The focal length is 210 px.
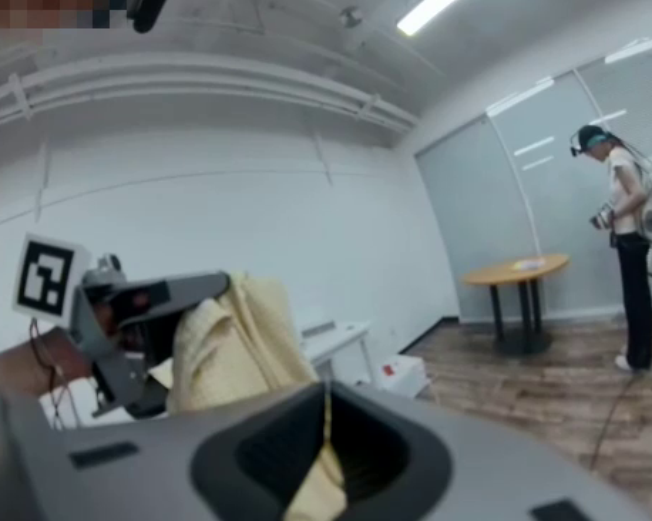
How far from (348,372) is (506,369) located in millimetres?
1348

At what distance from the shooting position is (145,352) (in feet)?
0.55

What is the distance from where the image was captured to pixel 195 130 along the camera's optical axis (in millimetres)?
1543

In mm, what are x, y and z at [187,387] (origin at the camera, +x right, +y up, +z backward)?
(-116, -104, -142)

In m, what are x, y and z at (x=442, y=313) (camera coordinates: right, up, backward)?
(1.632, -0.733, -2.731)

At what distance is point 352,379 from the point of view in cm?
177.2

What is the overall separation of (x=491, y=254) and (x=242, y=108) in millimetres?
3087

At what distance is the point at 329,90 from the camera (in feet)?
5.98

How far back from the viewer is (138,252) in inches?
45.27

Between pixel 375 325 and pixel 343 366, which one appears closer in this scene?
pixel 343 366

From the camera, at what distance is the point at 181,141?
146.2 cm

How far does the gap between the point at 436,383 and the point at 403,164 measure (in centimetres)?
274.5

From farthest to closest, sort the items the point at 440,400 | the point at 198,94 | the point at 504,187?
1. the point at 504,187
2. the point at 198,94
3. the point at 440,400

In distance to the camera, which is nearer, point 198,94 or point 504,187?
point 198,94

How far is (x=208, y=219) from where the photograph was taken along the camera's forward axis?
56.97 inches

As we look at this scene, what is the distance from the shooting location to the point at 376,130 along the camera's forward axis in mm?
2867

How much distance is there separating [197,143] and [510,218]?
3114 mm

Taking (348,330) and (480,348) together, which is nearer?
(348,330)

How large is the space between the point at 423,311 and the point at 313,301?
1555mm

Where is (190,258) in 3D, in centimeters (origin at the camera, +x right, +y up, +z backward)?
(-92.5, 2.6, -132.5)

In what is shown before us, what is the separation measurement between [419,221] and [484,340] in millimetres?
1725

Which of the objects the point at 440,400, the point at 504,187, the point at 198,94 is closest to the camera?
the point at 440,400

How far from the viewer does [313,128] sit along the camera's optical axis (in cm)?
219.2
